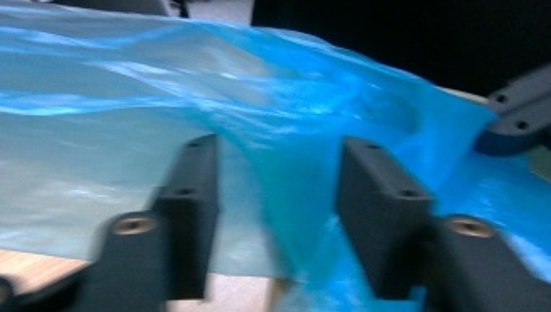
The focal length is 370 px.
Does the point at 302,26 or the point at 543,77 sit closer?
the point at 543,77

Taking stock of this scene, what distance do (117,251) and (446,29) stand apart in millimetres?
1418

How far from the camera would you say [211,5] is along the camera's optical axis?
2397 mm

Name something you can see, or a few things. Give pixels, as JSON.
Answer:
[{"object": "bag film", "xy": [56, 121]}]

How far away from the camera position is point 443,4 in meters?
1.247

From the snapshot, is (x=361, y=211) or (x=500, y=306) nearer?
(x=500, y=306)

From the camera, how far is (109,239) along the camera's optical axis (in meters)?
0.065

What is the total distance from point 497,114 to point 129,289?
0.137 meters

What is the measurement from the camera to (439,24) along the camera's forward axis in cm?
127.8

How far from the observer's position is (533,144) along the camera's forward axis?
0.453 ft

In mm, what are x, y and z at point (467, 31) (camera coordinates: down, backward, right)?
(-403, -1236, 616)

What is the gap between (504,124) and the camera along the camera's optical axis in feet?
0.449

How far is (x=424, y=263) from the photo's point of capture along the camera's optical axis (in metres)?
0.077

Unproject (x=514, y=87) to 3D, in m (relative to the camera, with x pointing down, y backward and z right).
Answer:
(-0.025, -0.138, 0.085)

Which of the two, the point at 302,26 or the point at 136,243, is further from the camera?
the point at 302,26

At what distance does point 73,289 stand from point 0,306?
1.3 centimetres

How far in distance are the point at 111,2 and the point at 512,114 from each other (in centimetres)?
127.8

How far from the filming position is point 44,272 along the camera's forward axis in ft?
1.005
